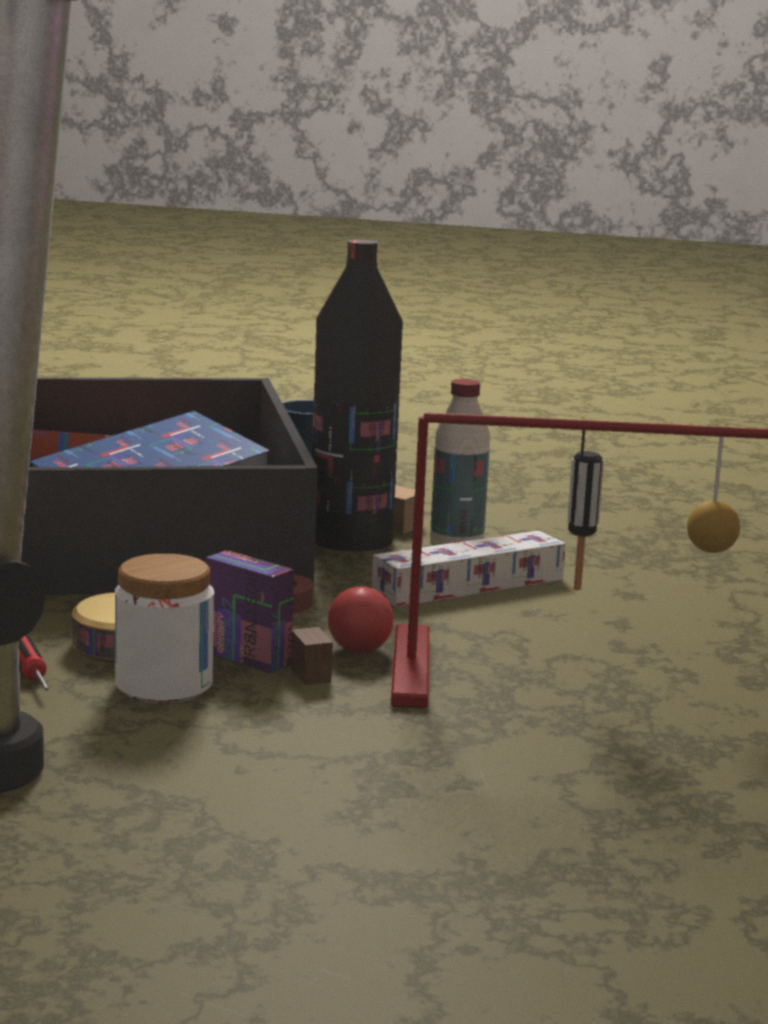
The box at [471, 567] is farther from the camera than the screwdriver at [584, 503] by 0.23m.
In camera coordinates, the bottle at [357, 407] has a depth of 1.63m.
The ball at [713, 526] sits 1.31m from the camera.
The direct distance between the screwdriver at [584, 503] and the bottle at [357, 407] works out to 0.38m.
